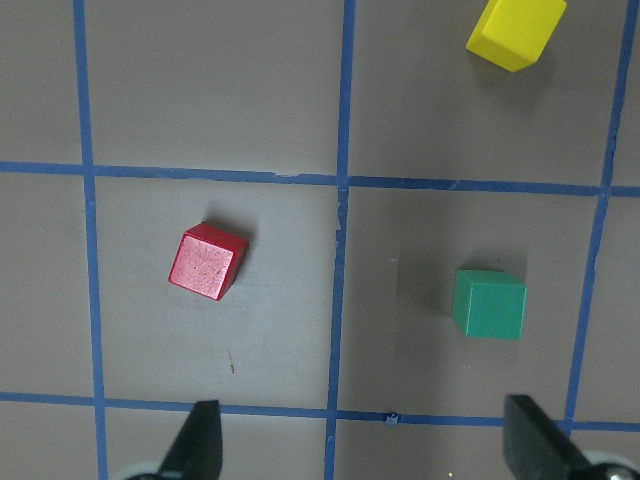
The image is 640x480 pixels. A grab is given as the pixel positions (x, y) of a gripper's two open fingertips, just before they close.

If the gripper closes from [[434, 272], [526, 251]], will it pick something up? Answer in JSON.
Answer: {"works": false, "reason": "slips"}

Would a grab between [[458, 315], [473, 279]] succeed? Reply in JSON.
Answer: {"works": false, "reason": "too_narrow"}

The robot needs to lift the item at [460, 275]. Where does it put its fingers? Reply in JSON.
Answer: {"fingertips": [[436, 298], [533, 301]]}

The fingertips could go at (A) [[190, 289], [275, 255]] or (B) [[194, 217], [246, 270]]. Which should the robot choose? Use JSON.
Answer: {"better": "B", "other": "slips"}

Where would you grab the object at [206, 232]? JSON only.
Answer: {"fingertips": [[175, 244], [247, 273]]}

